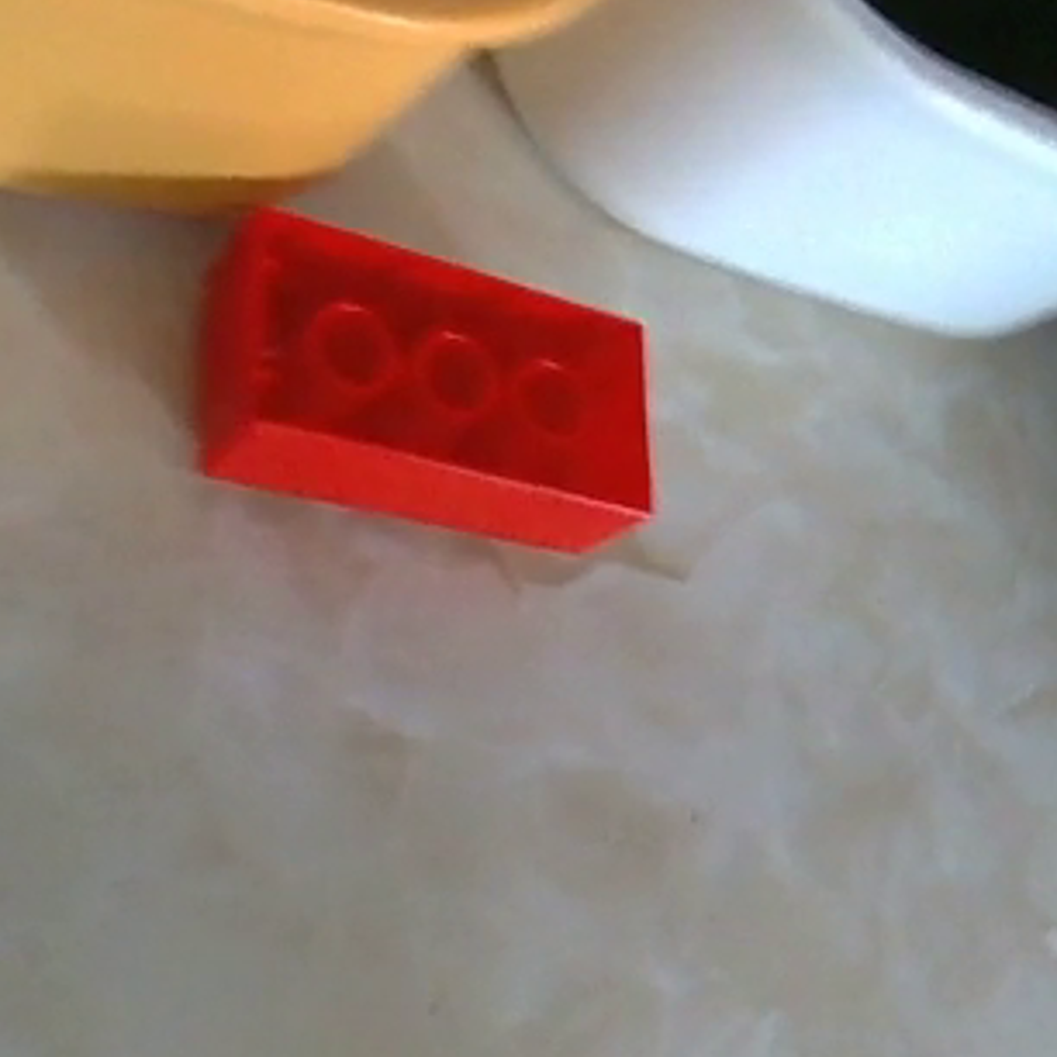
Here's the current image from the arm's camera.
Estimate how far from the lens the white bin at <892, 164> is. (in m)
About 0.201 m.

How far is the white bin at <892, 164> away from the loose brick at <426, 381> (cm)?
About 8.1 cm.

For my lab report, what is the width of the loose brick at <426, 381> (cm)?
About 3.6 cm.

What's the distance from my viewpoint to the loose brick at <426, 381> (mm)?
About 186 mm.

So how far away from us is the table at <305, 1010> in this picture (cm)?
About 18.1 cm.

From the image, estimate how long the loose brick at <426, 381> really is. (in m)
About 0.067 m.

